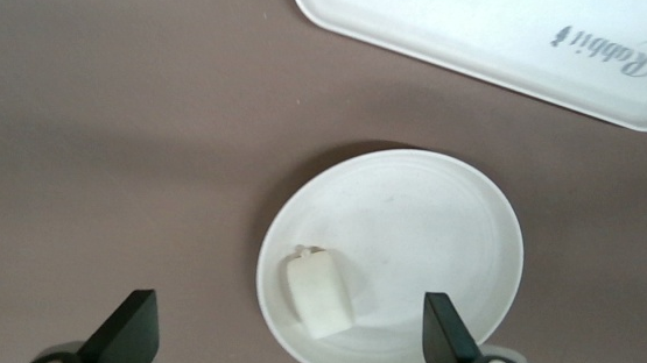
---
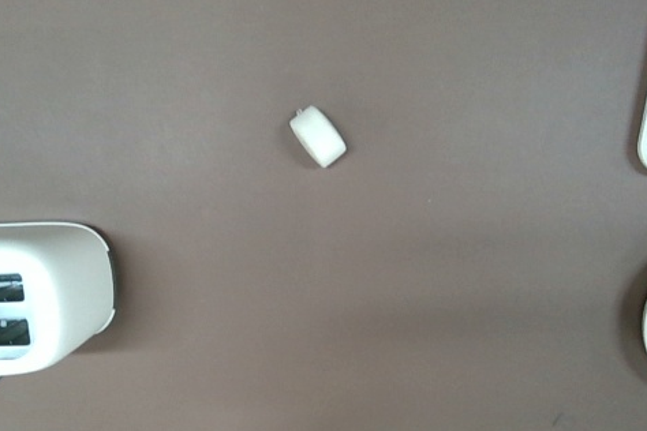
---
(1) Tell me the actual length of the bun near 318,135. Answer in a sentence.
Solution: The length of the bun near 318,135 is about 2.6 inches.
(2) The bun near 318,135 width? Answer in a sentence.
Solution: Side to side, the width of the bun near 318,135 is about 1.5 inches.
